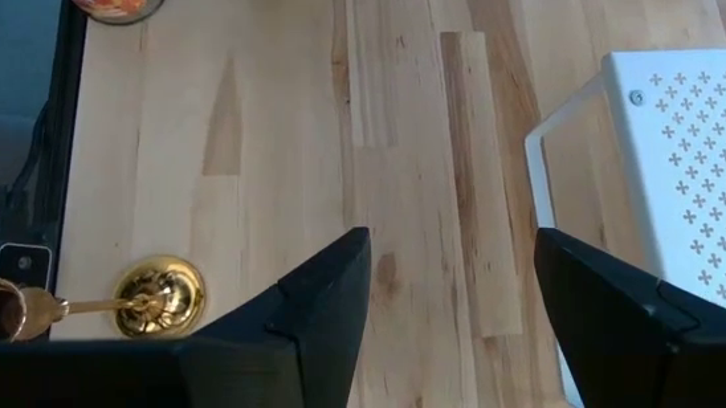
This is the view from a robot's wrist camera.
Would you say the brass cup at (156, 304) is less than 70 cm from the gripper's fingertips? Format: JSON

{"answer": true}

